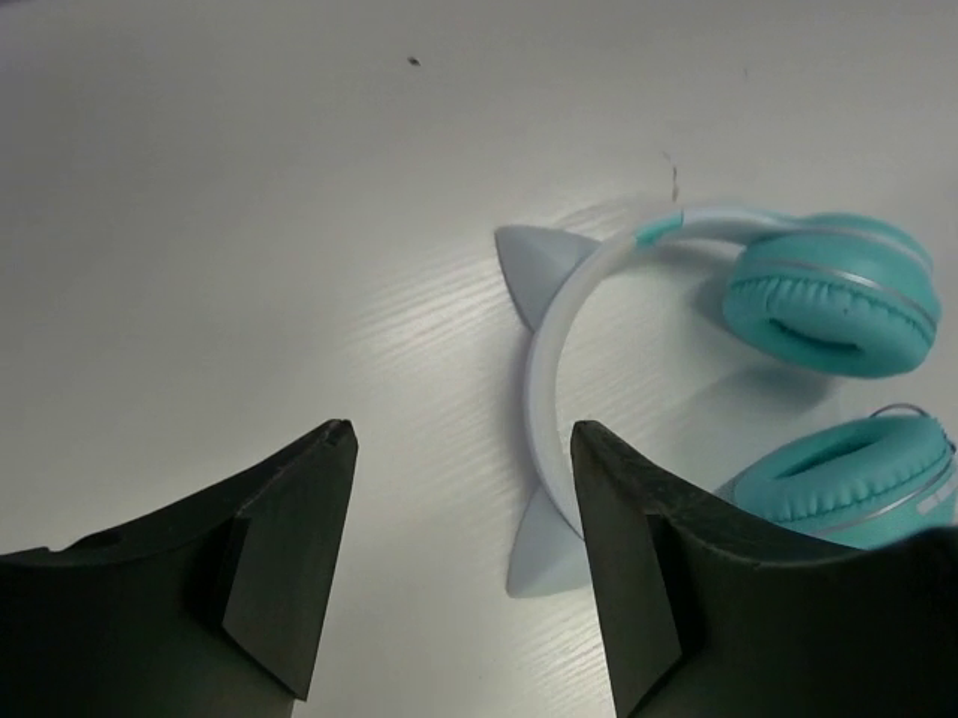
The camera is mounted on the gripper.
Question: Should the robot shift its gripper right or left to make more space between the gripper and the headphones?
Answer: left

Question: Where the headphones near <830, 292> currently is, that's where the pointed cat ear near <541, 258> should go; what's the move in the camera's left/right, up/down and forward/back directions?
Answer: right: 0.108 m, down: 0.023 m and back: 0.052 m

